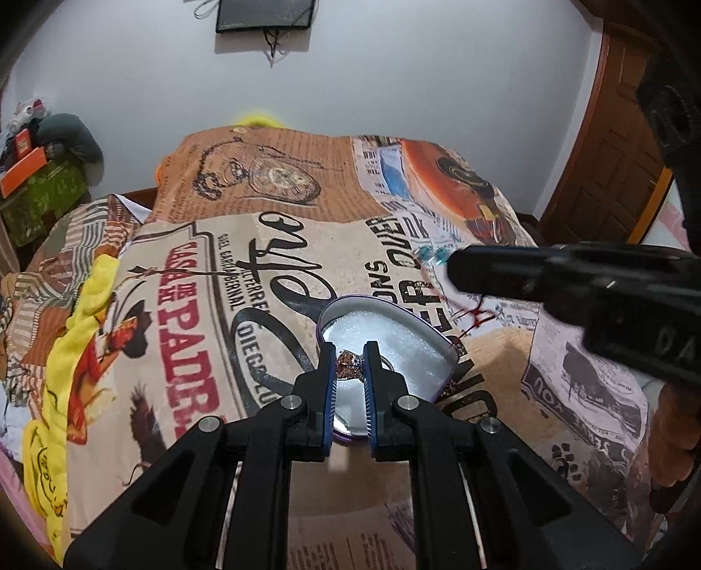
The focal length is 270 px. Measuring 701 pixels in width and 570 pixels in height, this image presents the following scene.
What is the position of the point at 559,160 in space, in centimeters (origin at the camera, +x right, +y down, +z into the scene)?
(160.7, -94.1, 144.4)

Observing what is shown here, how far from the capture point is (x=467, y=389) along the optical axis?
0.174m

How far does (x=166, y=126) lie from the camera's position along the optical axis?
891mm

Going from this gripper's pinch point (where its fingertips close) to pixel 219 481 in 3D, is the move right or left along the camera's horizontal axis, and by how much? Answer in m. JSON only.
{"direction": "left", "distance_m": 0.035}

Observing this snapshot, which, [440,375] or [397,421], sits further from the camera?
[440,375]

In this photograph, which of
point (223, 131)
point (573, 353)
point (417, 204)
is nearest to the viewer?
point (573, 353)

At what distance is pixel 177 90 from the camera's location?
78.9 cm

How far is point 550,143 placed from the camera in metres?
1.366

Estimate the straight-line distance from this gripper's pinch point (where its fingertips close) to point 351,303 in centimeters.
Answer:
7.1

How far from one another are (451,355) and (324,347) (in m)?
0.100

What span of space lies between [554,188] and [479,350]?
2167 mm

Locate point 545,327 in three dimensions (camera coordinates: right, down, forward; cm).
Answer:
(22.5, 5.2, 25.0)

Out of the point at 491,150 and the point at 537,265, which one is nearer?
the point at 537,265

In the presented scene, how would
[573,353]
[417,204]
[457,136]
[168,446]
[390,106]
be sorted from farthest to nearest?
[457,136]
[390,106]
[417,204]
[573,353]
[168,446]

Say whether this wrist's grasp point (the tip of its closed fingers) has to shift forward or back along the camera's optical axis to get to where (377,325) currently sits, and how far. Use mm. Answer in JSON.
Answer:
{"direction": "forward", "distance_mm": 65}

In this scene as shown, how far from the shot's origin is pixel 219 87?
85.4 centimetres

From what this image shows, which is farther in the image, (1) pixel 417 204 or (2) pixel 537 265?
(1) pixel 417 204

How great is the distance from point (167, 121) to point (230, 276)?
4.066 feet

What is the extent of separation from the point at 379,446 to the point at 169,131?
144.0cm

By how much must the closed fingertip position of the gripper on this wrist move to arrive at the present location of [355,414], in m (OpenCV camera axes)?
(0.003, 0.045, 0.020)

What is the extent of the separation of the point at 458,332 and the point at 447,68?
141.8 centimetres

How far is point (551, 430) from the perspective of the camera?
142 millimetres

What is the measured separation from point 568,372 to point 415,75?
137.0 cm

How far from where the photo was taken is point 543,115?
1198 mm

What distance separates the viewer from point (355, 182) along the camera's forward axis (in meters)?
0.537

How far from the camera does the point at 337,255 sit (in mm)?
282

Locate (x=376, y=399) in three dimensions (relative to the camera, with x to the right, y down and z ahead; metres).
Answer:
(0.009, 0.039, 0.084)
